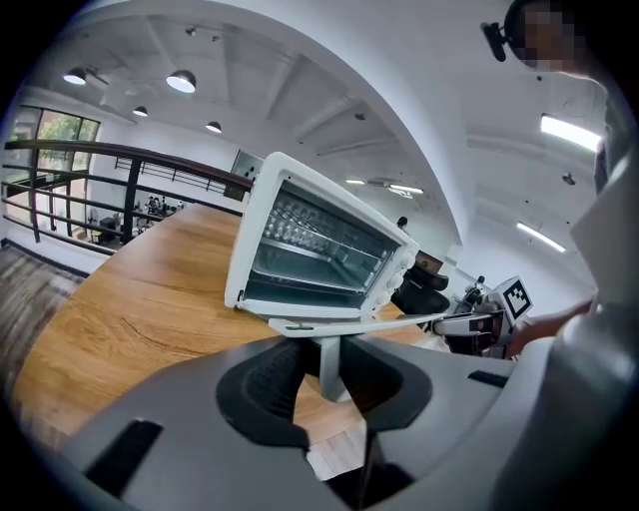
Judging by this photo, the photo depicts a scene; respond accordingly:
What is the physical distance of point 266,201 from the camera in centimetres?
18.6

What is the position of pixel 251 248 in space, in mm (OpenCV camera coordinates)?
(-100, -15, 210)

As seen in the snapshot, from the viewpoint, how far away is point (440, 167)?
1.612m

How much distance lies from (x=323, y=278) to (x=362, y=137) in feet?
14.819

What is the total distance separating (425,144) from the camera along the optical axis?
132.4 centimetres

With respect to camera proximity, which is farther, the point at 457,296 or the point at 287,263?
the point at 457,296

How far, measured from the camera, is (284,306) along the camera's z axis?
29.4 cm

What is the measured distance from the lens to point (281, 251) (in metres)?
0.439

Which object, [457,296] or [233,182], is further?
[457,296]

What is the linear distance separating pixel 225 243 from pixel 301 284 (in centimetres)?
34.7

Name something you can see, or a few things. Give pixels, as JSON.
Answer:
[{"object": "railing", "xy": [118, 184]}, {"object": "door handle", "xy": [324, 326]}]

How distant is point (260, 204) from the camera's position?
184mm

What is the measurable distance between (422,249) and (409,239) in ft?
16.691

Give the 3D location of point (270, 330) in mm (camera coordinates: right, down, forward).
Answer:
(-92, 136, 259)

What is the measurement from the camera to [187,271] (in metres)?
0.274

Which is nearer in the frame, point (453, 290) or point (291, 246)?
point (291, 246)

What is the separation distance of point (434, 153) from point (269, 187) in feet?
7.879

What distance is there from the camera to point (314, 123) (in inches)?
136.62
